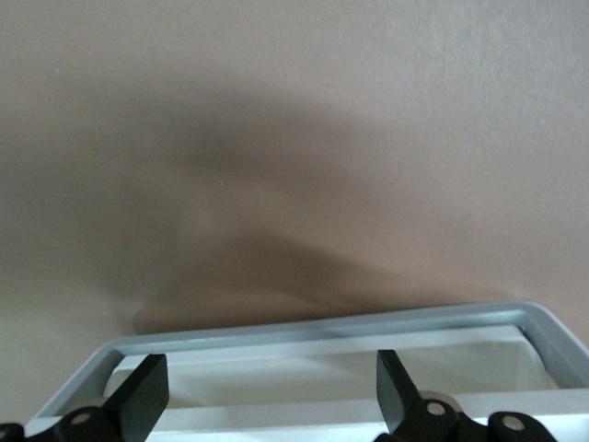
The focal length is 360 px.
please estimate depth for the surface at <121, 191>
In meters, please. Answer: That's 0.213 meters.
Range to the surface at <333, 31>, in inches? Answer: Estimated at 6.6 inches.
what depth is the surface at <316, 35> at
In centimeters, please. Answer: 16.8 centimeters.
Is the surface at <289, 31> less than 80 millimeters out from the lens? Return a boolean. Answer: false
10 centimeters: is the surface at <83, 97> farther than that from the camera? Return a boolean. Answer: true
